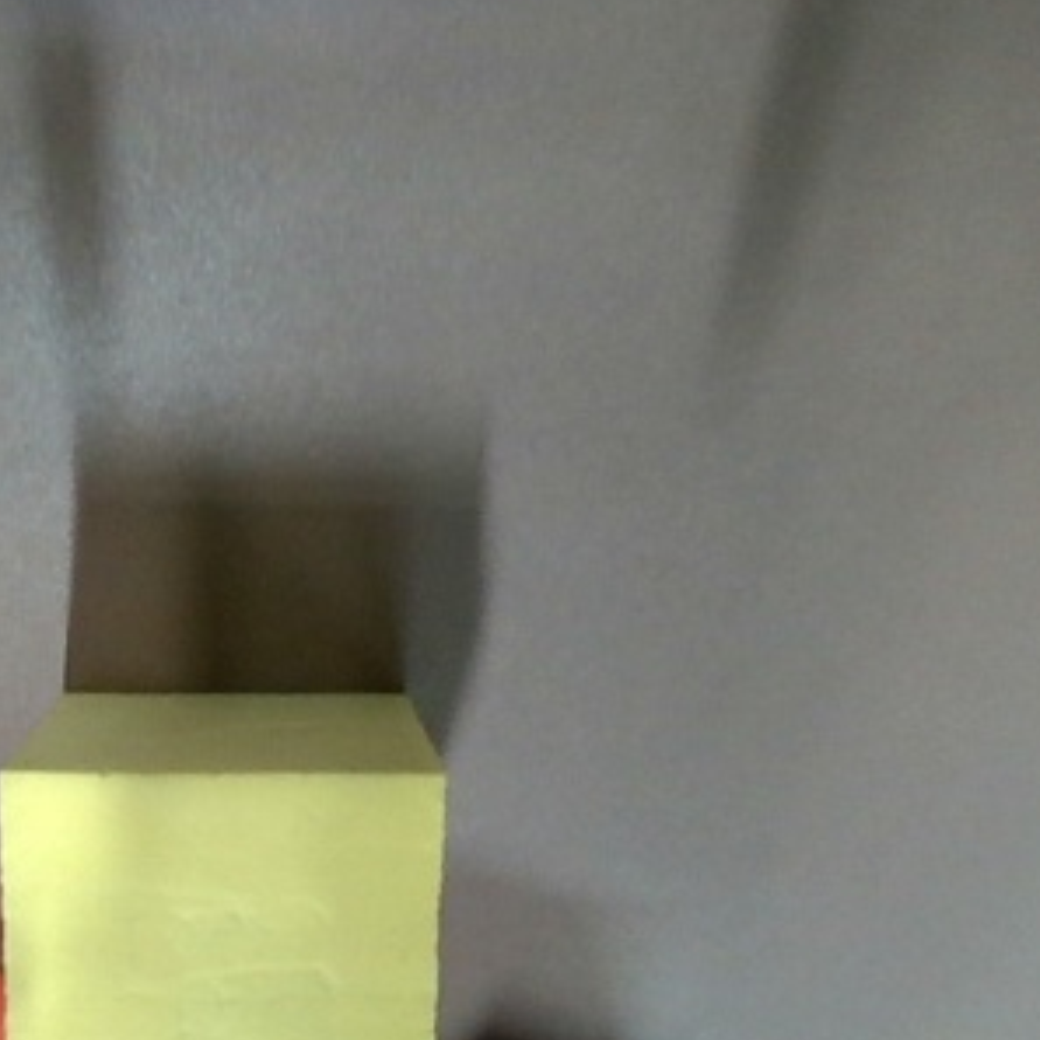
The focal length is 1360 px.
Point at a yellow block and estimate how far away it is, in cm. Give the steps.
Pixel: (218, 863)
Endpoints: (5, 927), (435, 927)
Size in the image = 435 - 5 = 430 px
Real size: about 6.2 cm
Depth = focal length * real size / size in the image = 1360 * 6.2 / 430 = 19.6 cm
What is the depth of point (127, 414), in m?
0.21
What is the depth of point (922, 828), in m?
0.28
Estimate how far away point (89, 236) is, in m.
0.19
